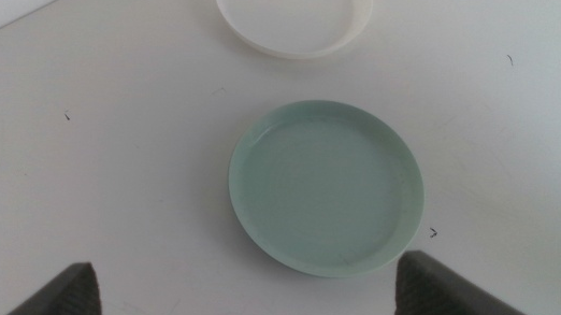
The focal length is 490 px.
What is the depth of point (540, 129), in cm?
53.3
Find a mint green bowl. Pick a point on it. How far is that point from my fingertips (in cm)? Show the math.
Where the fingertips would meet: at (251, 298), depth ≈ 11.9 cm
Mint green bowl: at (327, 187), depth ≈ 48.7 cm
Forward = object depth - fingertip depth = 48.7 - 11.9 = 36.8 cm
Right of the fingertips ≈ 8.8 cm
Down from the fingertips ≈ -1.5 cm
Distance = √(forward² + right² + down²) = √(36.8² + 8.8² + (-1.5)²) = 37.9 cm
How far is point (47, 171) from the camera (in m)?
0.49
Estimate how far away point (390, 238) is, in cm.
45.5
